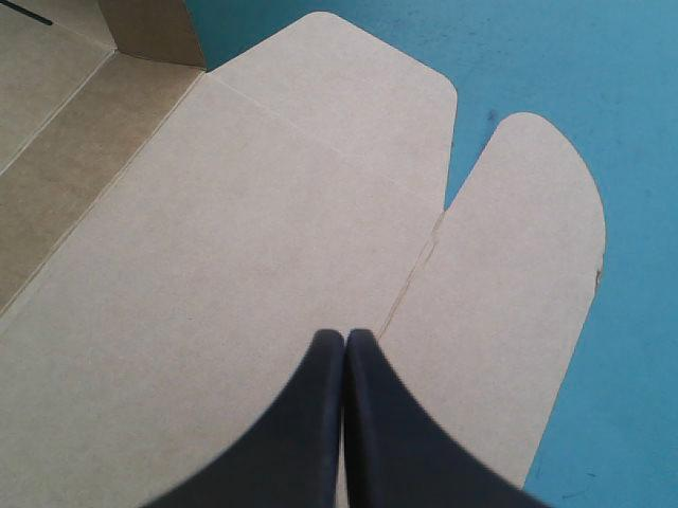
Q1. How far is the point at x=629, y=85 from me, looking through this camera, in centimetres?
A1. Around 37.8 centimetres.

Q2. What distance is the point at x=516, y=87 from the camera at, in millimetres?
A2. Around 376 millimetres.

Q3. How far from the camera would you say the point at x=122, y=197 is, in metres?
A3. Around 0.338 metres.

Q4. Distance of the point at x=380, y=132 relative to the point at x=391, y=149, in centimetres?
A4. Around 1.5 centimetres.

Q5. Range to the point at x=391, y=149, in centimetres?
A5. Around 35.5 centimetres.

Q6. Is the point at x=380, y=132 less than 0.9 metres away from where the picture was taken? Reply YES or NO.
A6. YES.

